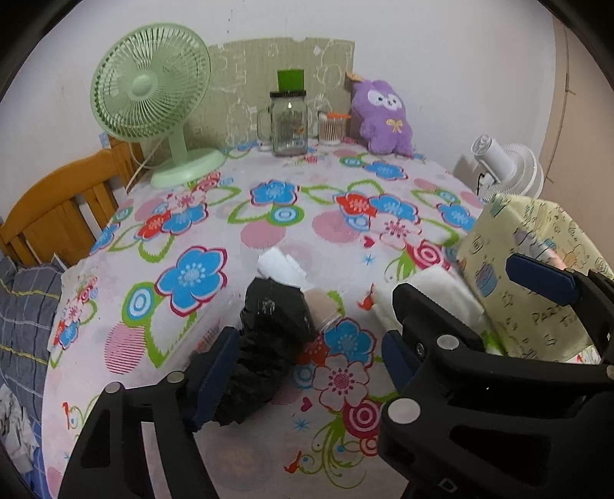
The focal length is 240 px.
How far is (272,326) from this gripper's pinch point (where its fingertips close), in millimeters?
28

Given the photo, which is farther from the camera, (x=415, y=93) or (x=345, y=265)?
(x=415, y=93)

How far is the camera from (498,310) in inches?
6.43

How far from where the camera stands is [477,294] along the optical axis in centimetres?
19.6

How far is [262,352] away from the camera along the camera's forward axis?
14.3 centimetres

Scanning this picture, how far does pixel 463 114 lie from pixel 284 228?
76.9 cm

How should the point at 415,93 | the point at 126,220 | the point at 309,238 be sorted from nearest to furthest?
the point at 309,238 → the point at 126,220 → the point at 415,93

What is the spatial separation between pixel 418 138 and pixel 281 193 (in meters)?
0.547

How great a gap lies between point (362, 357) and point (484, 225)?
0.164m

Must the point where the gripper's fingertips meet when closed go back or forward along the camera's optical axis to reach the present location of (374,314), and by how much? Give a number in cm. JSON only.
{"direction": "forward", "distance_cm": 6.3}

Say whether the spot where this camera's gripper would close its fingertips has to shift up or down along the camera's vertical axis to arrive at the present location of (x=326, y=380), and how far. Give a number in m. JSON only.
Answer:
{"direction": "down", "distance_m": 0.045}

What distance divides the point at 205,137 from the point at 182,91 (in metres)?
0.249

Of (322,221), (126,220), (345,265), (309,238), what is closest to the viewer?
(345,265)

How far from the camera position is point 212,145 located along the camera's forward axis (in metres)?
0.501

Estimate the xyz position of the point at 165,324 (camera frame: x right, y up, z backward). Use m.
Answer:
(-0.132, -0.052, -0.183)

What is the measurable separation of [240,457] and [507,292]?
0.803ft

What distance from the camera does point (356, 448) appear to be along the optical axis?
0.120 metres

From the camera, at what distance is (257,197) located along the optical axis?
1.072 ft

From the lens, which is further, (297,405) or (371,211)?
(371,211)

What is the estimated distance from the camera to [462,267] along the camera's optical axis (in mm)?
213

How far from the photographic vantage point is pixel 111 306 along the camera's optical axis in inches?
7.55

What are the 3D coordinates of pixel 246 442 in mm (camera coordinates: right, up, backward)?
(-42, -116, -122)

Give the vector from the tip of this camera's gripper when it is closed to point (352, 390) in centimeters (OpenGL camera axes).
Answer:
(3.1, -5.1, -1.9)

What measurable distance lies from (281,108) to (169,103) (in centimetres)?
20.8

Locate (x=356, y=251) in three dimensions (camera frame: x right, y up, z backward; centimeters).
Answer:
(5.0, 1.7, -24.7)

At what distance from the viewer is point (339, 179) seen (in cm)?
36.7

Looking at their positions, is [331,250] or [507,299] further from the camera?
[331,250]
